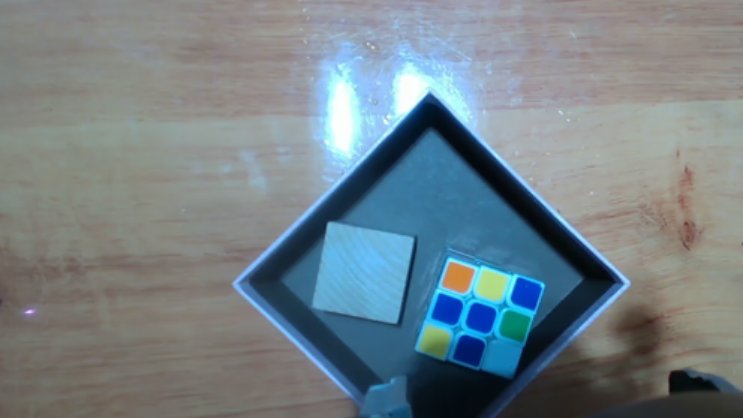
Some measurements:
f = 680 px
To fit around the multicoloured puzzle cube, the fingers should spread 5 cm.
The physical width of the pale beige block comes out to 5 cm.
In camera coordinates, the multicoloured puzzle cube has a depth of 36 cm.
